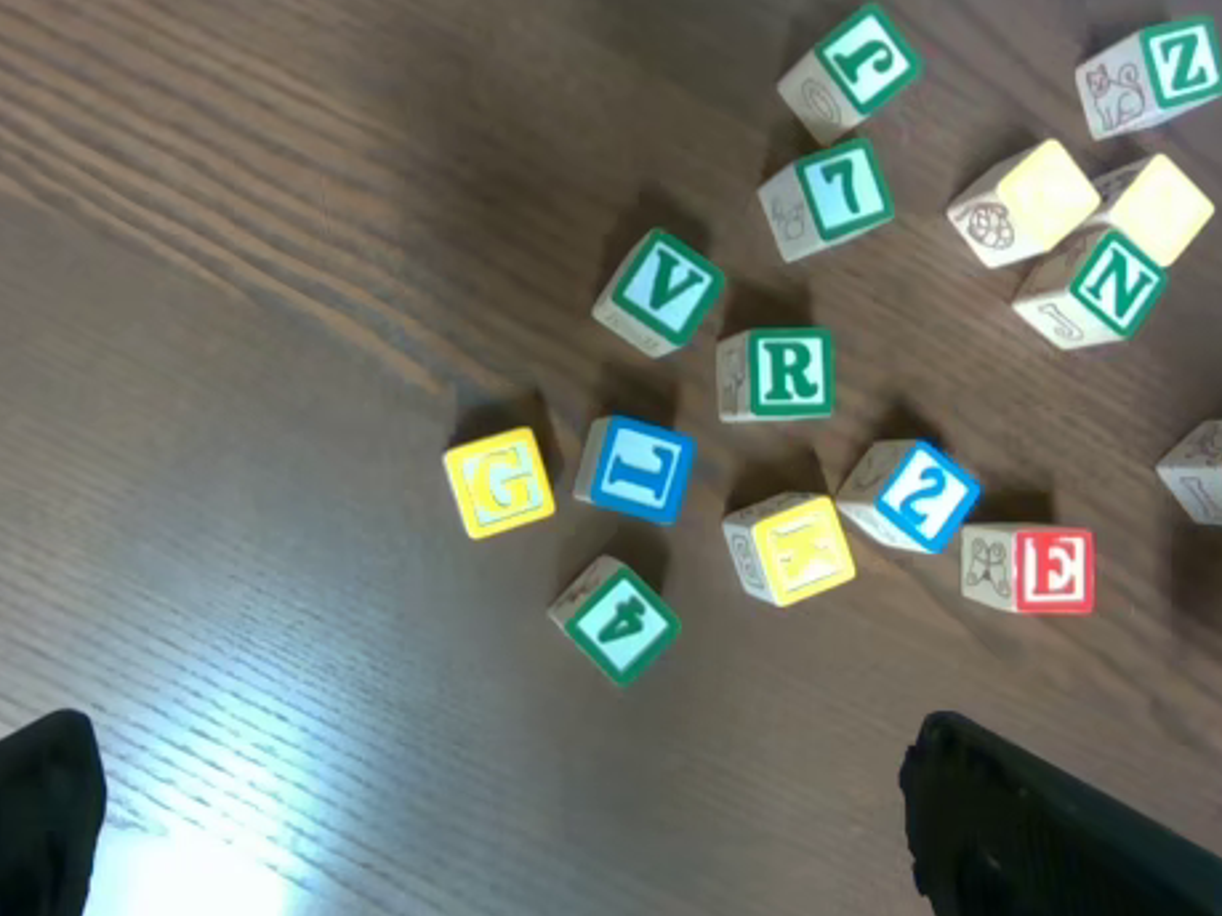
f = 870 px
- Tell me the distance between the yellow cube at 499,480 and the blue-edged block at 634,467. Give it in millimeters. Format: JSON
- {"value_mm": 45}
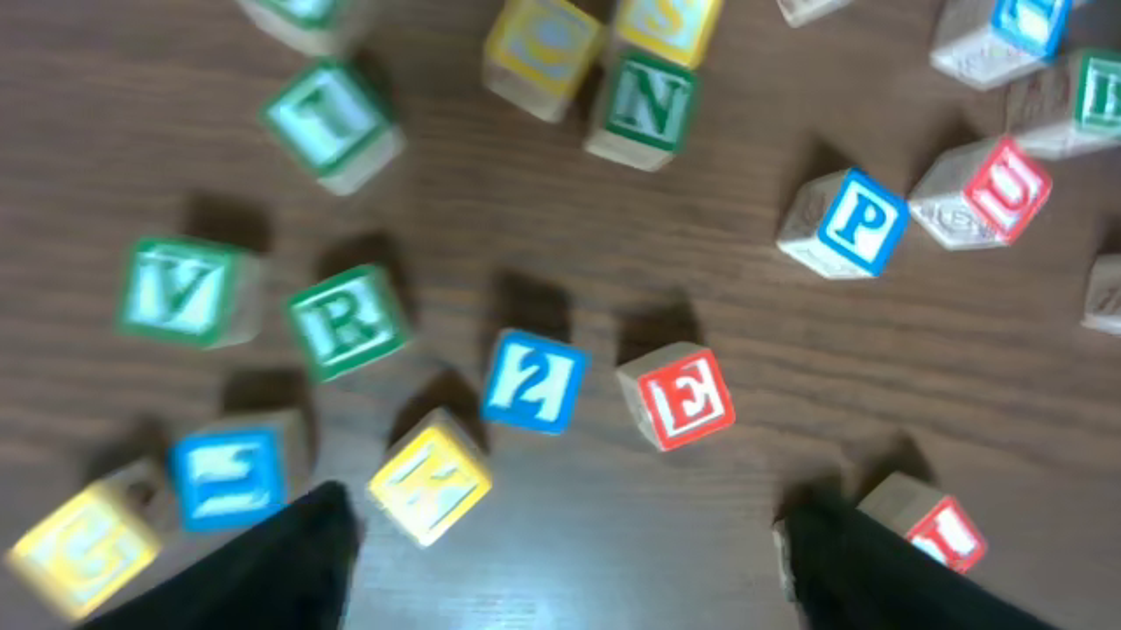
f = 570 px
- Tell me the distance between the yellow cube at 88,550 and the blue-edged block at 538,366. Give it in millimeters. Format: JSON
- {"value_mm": 150}
